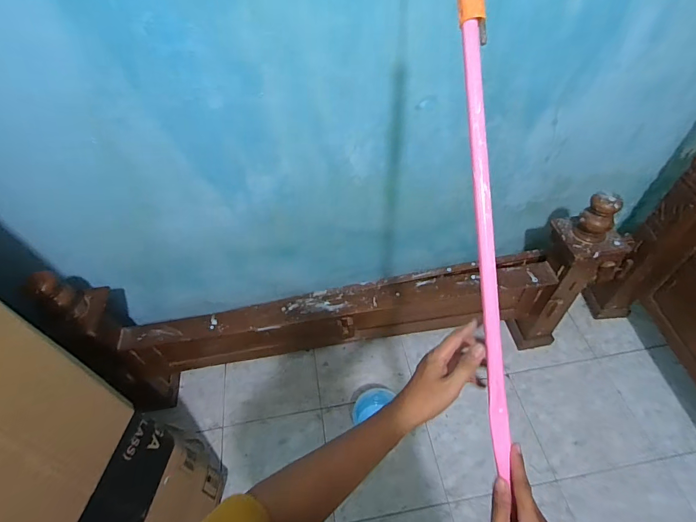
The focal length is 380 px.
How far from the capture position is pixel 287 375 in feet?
5.296

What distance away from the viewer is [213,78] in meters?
0.851

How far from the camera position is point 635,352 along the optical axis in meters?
1.581

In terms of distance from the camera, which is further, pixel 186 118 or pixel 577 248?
pixel 577 248

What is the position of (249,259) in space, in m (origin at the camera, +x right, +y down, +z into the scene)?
(-0.357, -0.005, 1.362)

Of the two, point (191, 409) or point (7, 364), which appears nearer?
point (7, 364)

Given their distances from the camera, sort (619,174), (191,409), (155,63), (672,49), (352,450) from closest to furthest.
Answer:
1. (352,450)
2. (155,63)
3. (672,49)
4. (619,174)
5. (191,409)

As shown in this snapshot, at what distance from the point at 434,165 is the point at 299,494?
98.2 centimetres

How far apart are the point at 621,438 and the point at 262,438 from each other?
4.364 feet

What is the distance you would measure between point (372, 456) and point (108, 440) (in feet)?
2.464

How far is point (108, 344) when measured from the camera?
1200mm

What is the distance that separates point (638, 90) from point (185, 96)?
1.270 m

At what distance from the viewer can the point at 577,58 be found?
3.265 ft

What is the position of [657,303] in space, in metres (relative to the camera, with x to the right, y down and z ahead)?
(1.151, 0.158, 1.405)

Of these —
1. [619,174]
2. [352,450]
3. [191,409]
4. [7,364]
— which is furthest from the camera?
[191,409]

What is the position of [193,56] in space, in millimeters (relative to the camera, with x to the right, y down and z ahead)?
(-334, -441, 815)

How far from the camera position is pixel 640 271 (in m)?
1.443

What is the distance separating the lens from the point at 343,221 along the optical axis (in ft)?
4.278

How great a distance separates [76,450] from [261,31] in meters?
0.991

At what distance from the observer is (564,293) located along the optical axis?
52.44 inches

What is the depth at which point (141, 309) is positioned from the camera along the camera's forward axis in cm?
145.5

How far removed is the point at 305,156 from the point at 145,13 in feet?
1.540
